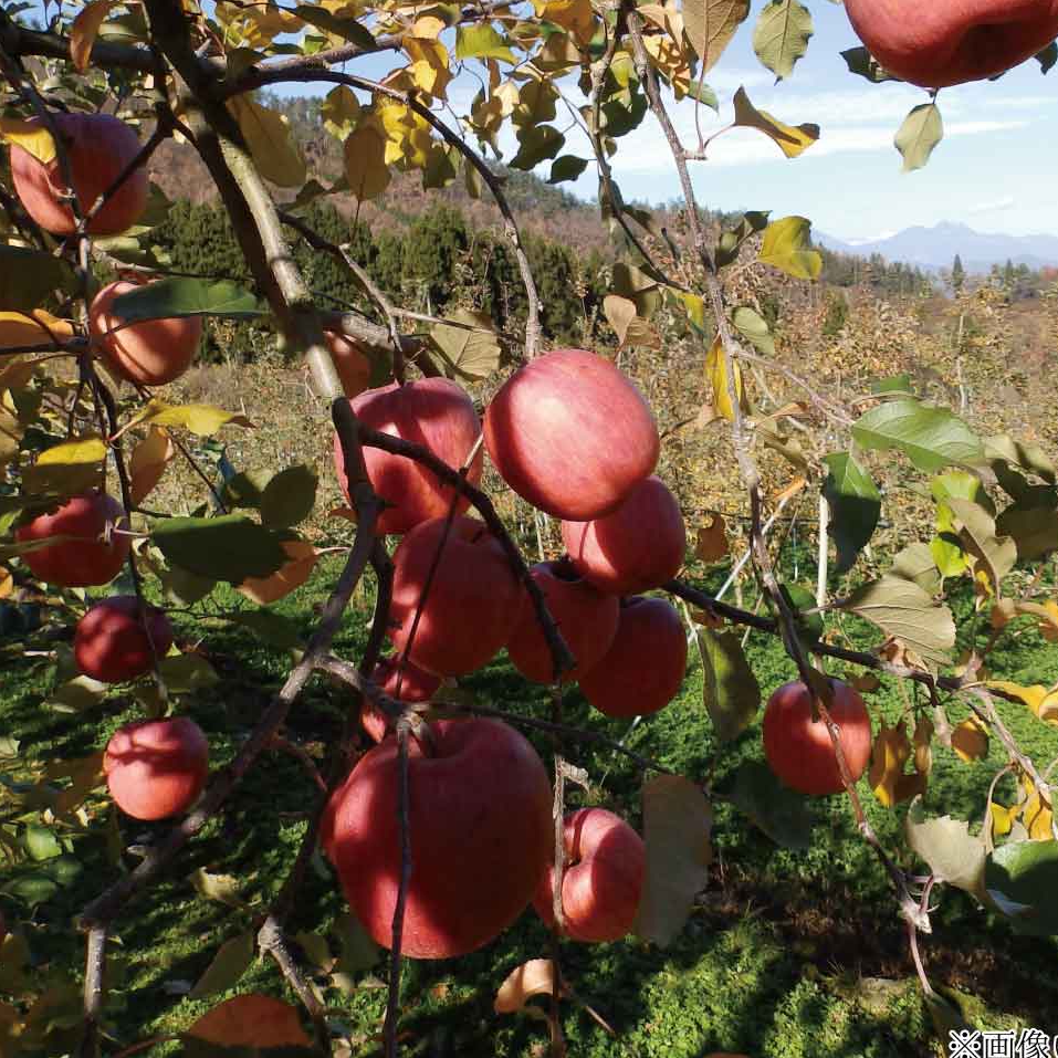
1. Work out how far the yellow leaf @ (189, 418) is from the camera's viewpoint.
Approximately 0.630 m
